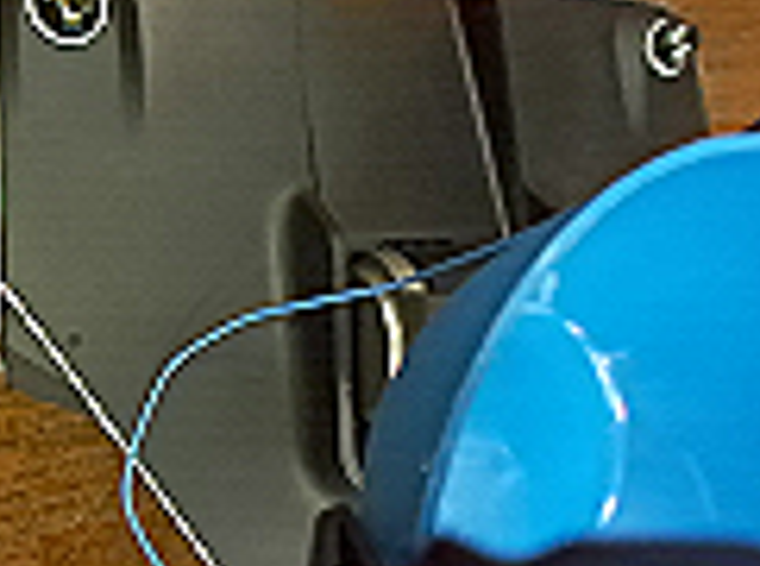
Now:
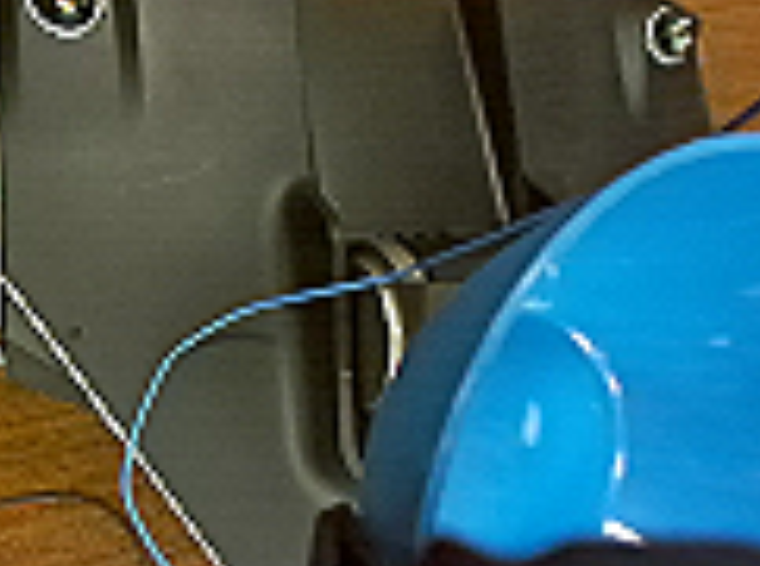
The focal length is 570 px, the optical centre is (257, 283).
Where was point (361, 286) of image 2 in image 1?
moved
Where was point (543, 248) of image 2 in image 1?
on the gripper
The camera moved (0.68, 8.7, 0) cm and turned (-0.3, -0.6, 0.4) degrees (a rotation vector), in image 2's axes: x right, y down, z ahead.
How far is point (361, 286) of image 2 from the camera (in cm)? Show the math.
In image 1: it moved, so can't triangulate
Depth ≈ 38.3 cm
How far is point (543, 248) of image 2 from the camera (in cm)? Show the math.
In image 1: it moves with the camera, so can't triangulate
Depth ≈ 11.1 cm
